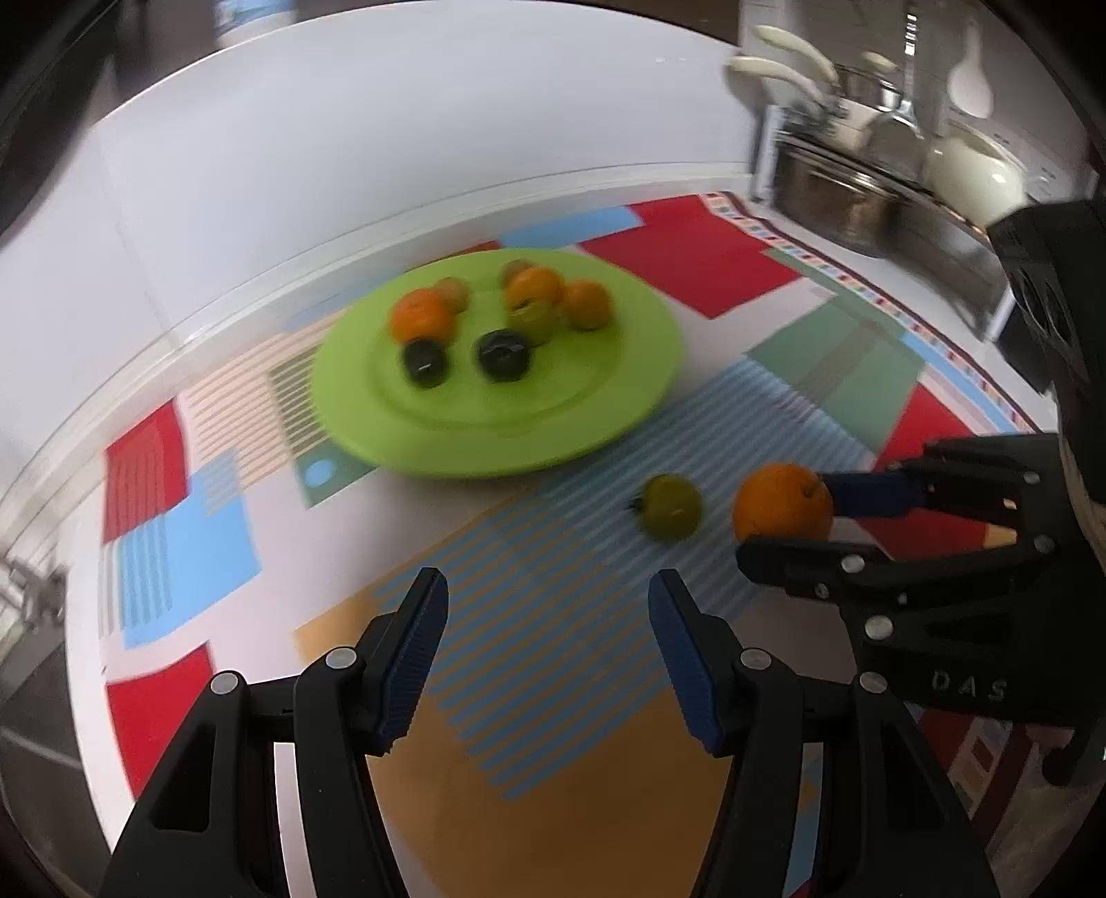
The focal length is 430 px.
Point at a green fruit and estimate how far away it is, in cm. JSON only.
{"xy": [669, 506], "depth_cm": 15.9}
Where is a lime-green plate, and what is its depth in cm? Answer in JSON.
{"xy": [623, 415], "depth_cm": 19.2}
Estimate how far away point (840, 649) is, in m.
0.14
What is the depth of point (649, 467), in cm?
19.7
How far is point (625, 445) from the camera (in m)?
0.20
